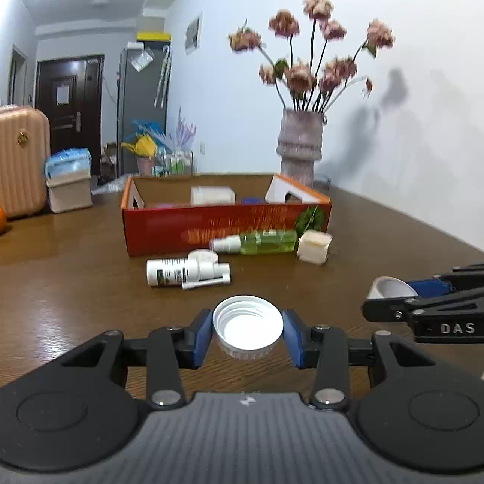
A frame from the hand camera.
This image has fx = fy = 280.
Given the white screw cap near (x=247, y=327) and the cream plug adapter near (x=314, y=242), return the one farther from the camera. The cream plug adapter lies farther out.
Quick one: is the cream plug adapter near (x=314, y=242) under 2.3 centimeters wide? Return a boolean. False
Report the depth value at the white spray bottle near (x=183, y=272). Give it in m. The depth is 0.311 meters.
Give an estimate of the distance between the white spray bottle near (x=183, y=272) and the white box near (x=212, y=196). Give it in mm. Best guess: 270 millimeters.
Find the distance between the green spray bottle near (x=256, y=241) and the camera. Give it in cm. It's 39.8 centimeters away.
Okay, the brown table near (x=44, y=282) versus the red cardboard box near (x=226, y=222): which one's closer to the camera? The brown table is nearer the lens.
